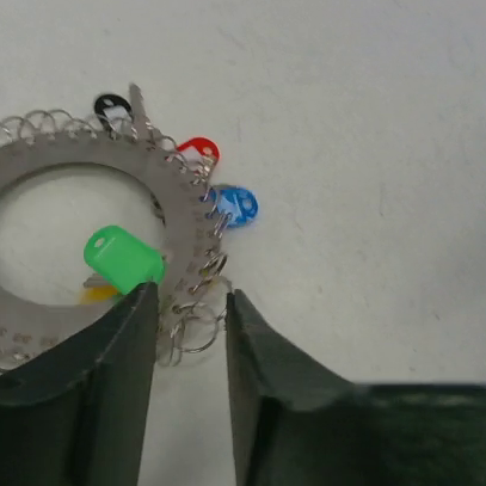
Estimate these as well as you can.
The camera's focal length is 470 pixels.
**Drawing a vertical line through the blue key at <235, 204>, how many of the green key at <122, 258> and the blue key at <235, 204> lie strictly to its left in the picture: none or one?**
one

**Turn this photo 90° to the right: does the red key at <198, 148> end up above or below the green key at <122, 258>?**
below

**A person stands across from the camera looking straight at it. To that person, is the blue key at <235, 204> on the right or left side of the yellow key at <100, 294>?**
left

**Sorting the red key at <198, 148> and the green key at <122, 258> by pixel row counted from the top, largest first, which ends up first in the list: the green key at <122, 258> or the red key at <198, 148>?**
the green key

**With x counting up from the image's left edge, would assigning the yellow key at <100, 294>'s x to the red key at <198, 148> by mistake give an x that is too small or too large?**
too small

